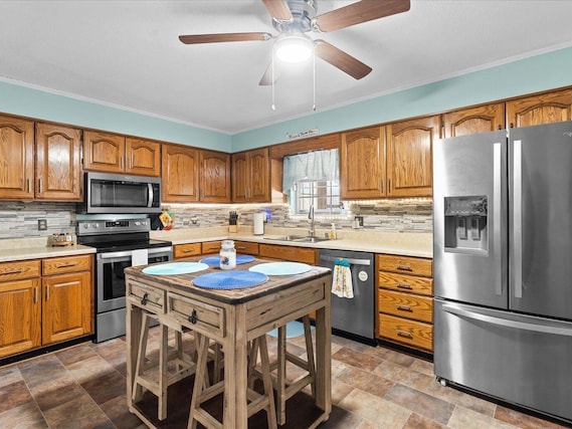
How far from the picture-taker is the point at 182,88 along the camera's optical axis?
10.4 ft

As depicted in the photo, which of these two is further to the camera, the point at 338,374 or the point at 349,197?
the point at 349,197

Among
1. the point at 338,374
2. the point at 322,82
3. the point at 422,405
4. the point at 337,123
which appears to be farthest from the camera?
the point at 337,123

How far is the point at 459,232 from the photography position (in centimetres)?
217

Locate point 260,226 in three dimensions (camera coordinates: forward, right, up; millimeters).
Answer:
(4529, -356, -175)

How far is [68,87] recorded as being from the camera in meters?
3.14

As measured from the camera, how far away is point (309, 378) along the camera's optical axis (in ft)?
6.32

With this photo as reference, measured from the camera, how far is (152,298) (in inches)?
68.4

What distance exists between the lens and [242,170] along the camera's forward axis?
4680 millimetres

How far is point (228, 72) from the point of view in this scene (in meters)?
2.78

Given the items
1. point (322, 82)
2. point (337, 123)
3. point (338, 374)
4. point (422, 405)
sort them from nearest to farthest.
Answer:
point (422, 405), point (338, 374), point (322, 82), point (337, 123)

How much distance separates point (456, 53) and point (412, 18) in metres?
0.68

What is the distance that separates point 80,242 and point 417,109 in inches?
147

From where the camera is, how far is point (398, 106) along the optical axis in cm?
308

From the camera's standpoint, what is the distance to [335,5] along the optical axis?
1838 millimetres

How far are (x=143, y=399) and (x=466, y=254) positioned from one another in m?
2.34

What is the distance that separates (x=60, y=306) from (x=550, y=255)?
12.5ft

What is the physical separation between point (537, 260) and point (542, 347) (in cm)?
52

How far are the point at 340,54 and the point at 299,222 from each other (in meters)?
2.68

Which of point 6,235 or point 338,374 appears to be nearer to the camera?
point 338,374

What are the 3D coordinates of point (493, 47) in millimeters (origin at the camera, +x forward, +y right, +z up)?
(2286, 1555, 1251)

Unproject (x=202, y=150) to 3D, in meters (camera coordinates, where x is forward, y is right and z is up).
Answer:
(4.48, -1.17, 0.91)

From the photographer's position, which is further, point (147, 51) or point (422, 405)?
point (147, 51)
